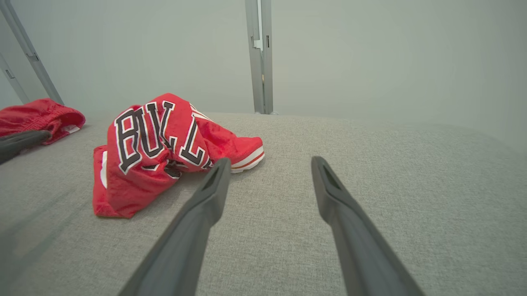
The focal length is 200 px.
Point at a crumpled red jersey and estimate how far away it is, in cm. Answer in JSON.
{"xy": [124, 189], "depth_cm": 20.8}
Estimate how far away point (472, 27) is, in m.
0.524
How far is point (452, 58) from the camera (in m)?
0.574
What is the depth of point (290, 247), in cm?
19.3
